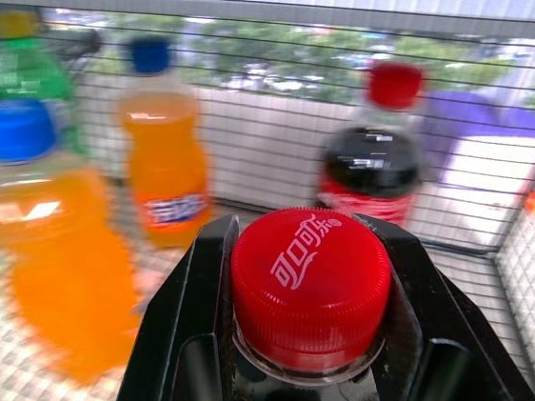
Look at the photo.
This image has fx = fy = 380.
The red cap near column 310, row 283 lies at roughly 7 centimeters from the camera.
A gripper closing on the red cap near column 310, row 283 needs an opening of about 3 centimeters.
